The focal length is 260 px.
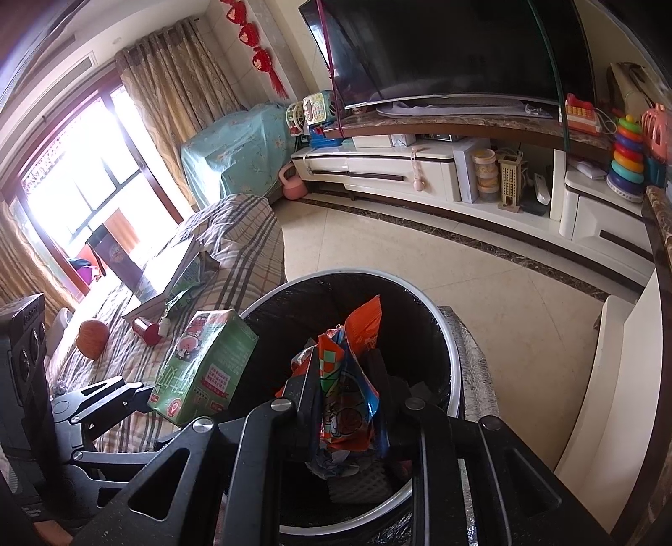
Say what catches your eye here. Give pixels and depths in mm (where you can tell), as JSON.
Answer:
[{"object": "book", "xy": [168, 273], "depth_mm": 388}, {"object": "orange ball", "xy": [93, 338]}, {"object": "orange snack wrapper", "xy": [348, 379], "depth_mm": 104}]

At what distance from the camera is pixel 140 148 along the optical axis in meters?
1.63

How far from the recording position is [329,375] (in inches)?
4.08

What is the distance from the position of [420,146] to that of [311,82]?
1.13 metres

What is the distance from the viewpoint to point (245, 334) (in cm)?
16.6

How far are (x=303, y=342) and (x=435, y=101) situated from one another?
106.8 centimetres

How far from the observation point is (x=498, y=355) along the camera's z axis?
0.57m

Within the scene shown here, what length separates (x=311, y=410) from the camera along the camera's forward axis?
0.253 feet

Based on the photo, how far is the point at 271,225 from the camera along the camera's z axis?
61.4cm

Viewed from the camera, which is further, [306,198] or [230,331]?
[306,198]

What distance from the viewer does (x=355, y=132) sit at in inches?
41.15

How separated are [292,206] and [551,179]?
1.53 metres

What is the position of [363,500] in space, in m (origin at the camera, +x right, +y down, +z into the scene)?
(0.020, 0.195, 0.179)

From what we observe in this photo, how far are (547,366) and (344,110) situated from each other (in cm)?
147.2

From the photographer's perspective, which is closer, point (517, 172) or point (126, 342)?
point (126, 342)

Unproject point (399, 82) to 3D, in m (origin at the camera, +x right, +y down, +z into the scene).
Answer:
(0.259, -0.921, 0.860)

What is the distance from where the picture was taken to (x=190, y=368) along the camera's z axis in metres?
0.13

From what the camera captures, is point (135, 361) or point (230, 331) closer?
point (230, 331)
